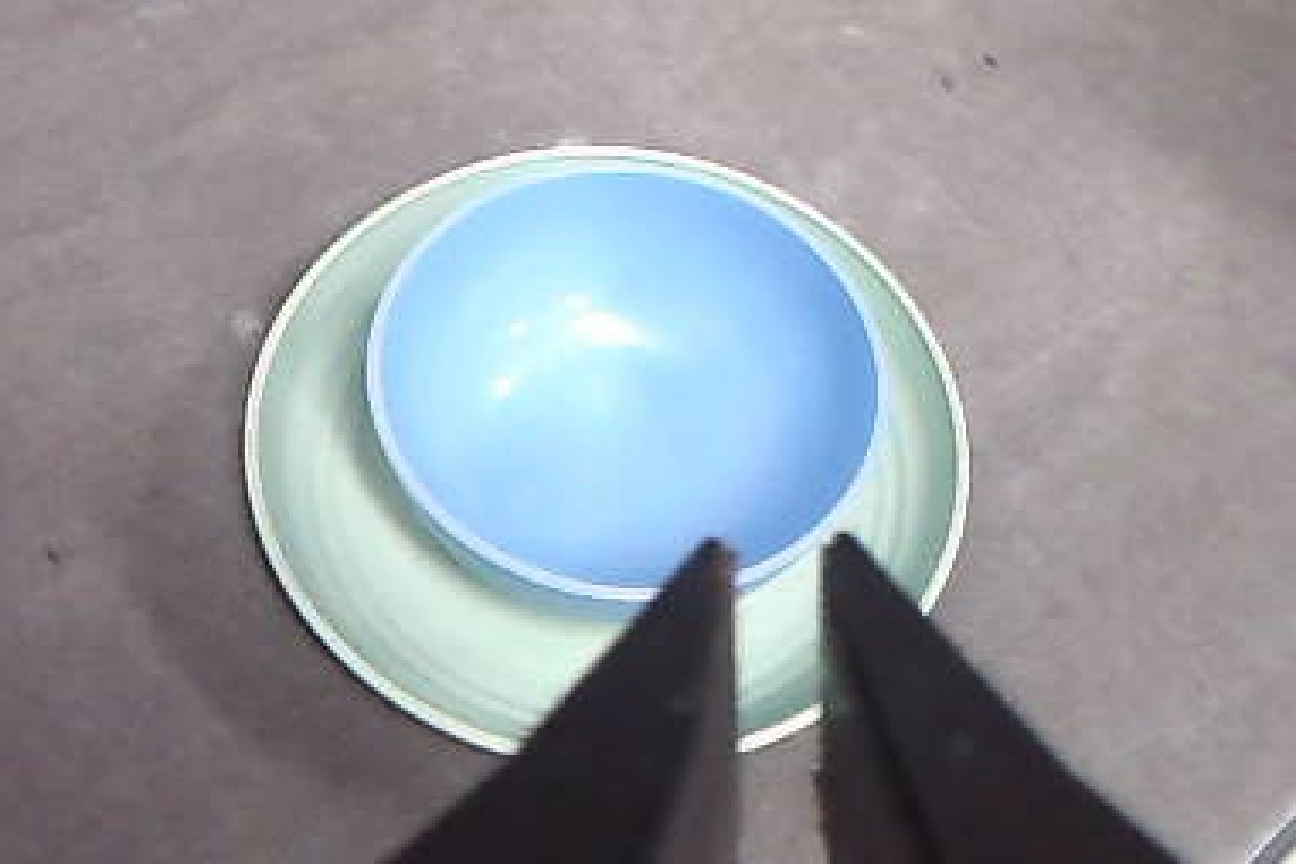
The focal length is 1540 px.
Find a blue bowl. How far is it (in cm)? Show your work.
Position in the image: (624, 372)
Endpoints: (375, 422), (872, 344)
Span in pixels = √((872 − 375)² + (422 − 344)²) = 503 px
True span ≈ 14.1 cm
Depth = focal length × true span / span in pixels = 1540 × 14.1 / 503 = 43.2 cm
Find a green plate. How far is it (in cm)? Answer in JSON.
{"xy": [471, 651], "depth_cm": 40.2}
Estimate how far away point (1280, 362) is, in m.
0.52
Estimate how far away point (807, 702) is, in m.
0.41
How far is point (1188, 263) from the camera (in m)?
0.54
